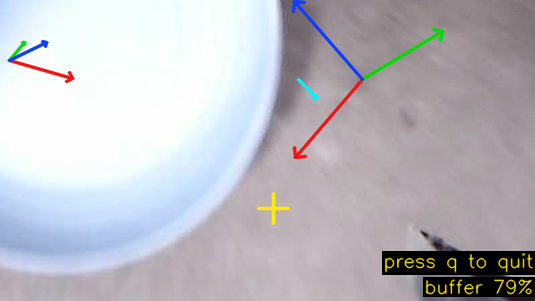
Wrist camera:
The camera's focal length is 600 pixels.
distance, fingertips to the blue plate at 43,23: 16.8 centimeters.
